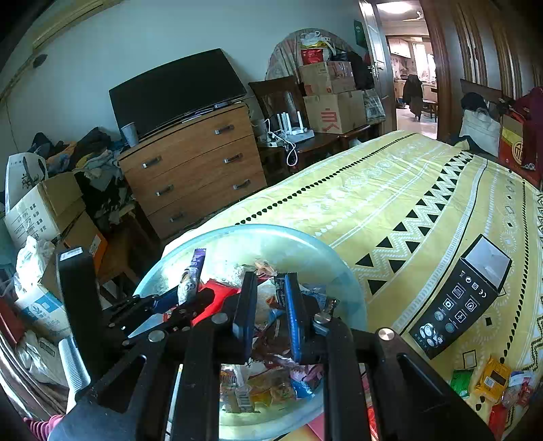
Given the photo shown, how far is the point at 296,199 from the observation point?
622 millimetres

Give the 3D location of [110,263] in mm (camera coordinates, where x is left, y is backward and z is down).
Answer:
(731, -733, 170)

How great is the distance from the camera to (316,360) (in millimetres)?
65

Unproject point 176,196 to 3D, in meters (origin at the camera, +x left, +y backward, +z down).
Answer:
(0.525, -1.073, -0.161)

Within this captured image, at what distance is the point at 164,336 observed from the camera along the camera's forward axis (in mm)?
66

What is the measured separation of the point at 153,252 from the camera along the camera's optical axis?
3.552 ft

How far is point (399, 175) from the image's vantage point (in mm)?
614

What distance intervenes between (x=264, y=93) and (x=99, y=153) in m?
1.225

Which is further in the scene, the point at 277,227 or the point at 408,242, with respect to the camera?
the point at 408,242

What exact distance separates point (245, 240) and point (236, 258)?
39mm

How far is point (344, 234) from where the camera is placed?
474 mm

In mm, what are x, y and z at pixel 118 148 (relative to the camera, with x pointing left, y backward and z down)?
(919, -947, -470)

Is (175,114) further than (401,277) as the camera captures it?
Yes

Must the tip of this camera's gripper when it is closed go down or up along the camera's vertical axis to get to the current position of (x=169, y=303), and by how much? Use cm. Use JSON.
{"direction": "down", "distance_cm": 4.5}

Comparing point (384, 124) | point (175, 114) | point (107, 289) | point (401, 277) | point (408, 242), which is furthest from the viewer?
point (384, 124)

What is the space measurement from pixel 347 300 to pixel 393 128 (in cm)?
281.1

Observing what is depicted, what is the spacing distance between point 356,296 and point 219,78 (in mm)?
1428

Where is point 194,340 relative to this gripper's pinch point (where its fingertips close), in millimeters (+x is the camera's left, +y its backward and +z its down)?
(29, 67, 5)

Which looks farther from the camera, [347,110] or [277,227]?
[347,110]

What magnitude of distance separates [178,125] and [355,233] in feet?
3.208

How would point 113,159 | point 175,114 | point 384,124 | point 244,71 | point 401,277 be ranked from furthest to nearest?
point 384,124
point 244,71
point 175,114
point 113,159
point 401,277

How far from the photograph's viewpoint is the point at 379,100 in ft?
5.032

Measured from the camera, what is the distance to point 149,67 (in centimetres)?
91.7

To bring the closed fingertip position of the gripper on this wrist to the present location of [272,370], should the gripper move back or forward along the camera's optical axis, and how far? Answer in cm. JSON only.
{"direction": "forward", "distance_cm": 6.2}

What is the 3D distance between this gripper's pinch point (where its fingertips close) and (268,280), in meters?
0.185

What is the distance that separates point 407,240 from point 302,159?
3.392 feet

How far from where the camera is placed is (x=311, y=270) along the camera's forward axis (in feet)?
1.042
